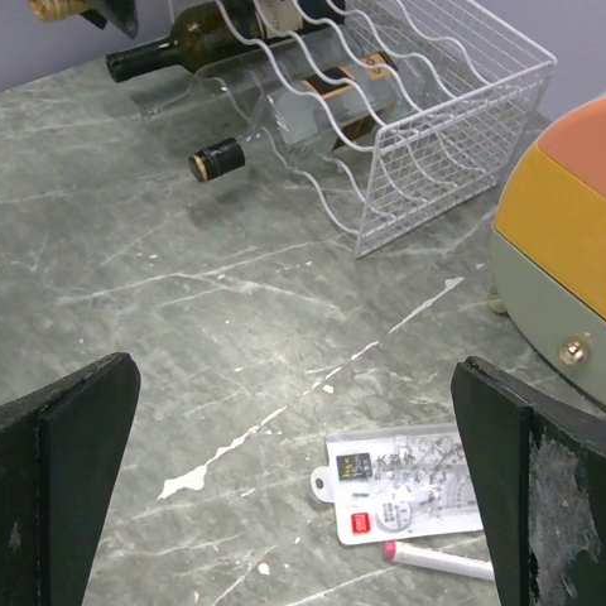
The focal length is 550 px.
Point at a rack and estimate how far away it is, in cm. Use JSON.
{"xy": [433, 158], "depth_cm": 61.1}
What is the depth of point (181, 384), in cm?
44.0
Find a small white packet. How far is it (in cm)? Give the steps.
Pixel: (397, 485)
Opposite edges: (388, 430), (400, 538)
Span in pixels = sqrt((400 - 388)**2 + (538 - 430)**2) = 109 px
Physical span ~ 7.8 cm
Depth = focal length * physical span / span in pixels = 550 * 7.8 / 109 = 39.4 cm
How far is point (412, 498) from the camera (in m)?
0.399
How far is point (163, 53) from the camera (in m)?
0.601
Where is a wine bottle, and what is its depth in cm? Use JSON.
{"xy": [200, 43], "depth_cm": 60.4}
